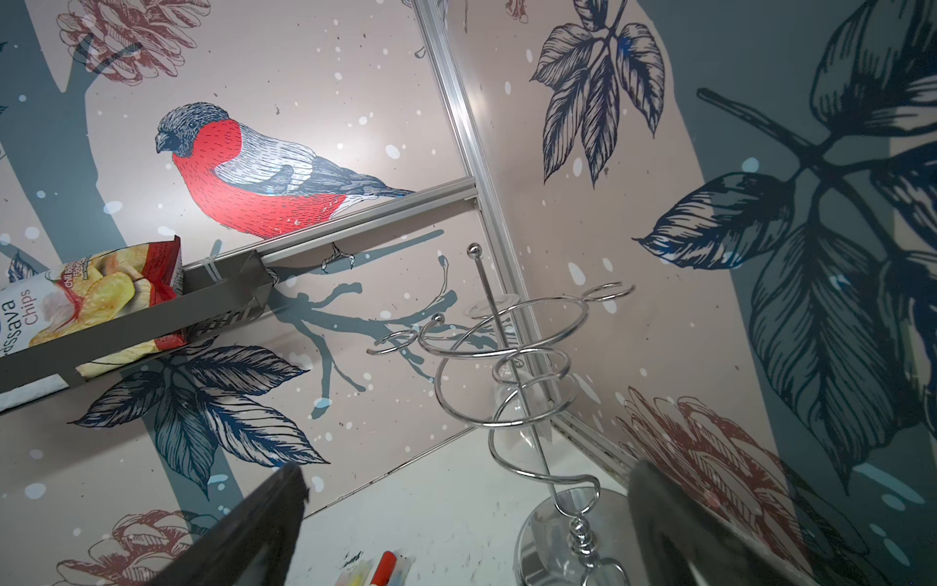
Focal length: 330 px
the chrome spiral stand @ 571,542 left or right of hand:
right
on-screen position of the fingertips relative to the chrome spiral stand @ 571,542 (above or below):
above
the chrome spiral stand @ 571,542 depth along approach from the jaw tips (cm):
12.4
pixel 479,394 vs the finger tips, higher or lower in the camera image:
higher
